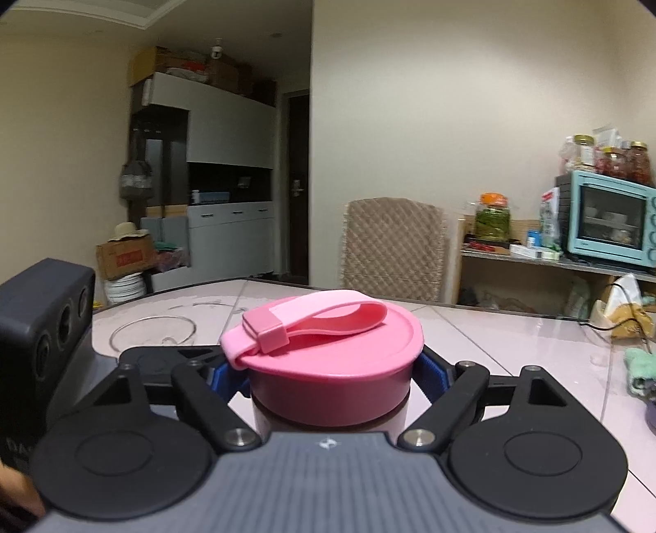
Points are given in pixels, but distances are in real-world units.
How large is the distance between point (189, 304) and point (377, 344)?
53.6 cm

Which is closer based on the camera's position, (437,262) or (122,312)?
(122,312)

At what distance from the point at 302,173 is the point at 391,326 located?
302.7 centimetres

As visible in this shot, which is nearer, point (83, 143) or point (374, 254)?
point (374, 254)

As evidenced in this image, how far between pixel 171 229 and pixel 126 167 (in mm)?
633

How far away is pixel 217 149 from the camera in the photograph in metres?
2.259

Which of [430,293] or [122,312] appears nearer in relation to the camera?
[122,312]

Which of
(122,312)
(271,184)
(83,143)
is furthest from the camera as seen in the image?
(271,184)

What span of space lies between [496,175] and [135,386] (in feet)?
4.327

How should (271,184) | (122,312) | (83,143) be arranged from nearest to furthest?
1. (122,312)
2. (83,143)
3. (271,184)

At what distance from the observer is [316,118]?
137.3 cm

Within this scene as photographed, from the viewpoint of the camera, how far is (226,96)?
2.186m

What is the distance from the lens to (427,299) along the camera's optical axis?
118.2cm

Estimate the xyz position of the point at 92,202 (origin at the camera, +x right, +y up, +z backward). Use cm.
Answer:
(-165.3, 51.6, -160.0)

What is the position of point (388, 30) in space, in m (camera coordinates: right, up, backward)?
(0.278, 1.183, -1.095)

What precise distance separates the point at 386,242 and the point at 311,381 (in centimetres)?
115.2

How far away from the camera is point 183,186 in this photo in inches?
81.62

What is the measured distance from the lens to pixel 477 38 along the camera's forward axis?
93.2 centimetres

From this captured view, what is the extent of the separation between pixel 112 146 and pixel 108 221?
1.810 ft

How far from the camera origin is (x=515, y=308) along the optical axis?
1.063 m

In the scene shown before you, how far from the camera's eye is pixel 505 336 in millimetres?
430

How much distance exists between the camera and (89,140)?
1.453m

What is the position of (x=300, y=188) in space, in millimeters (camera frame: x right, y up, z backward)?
(-303, 891, -2997)
